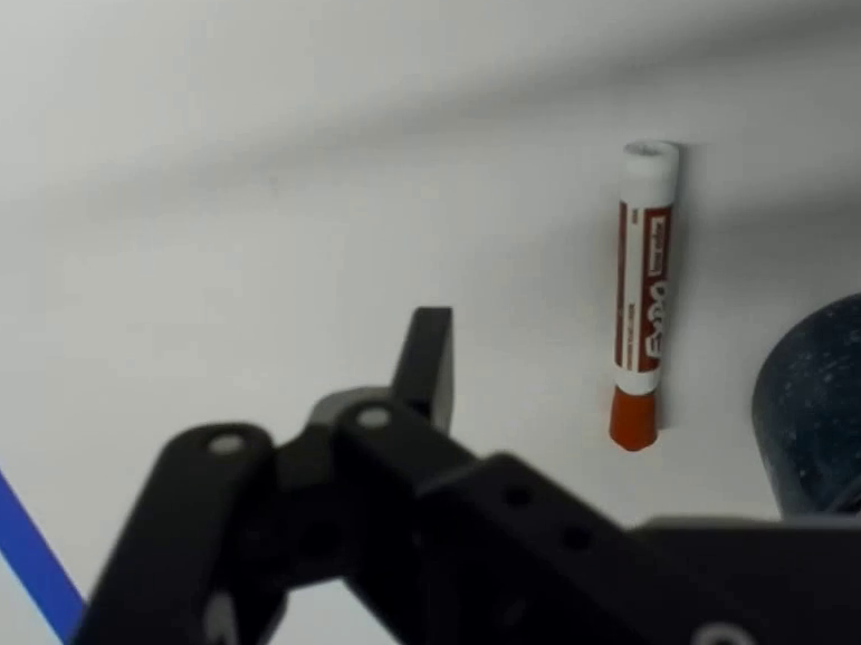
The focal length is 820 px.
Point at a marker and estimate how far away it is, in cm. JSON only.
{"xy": [644, 288], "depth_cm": 28.3}
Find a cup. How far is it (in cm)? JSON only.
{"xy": [834, 388], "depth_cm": 25.8}
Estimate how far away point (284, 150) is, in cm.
28.0
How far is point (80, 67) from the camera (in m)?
0.27
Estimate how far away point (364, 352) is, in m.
0.31
